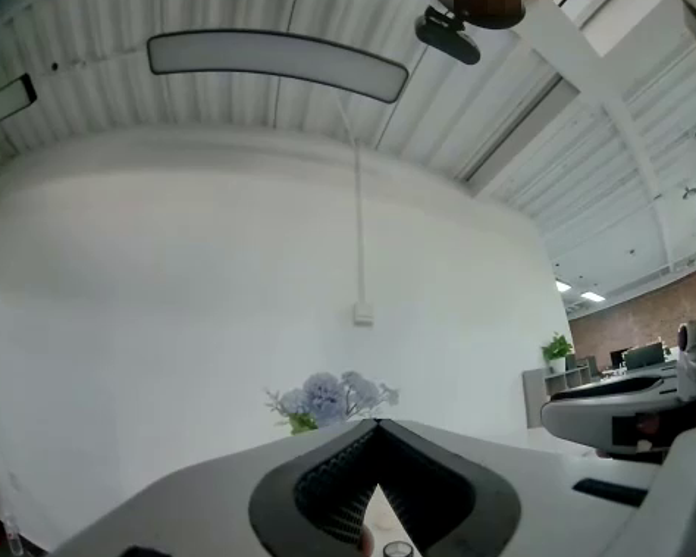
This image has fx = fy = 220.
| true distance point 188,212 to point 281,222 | 457 millimetres |
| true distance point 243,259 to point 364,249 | 569 millimetres |
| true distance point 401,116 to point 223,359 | 1711 millimetres |
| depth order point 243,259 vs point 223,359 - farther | Point 243,259 |
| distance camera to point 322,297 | 944 millimetres |
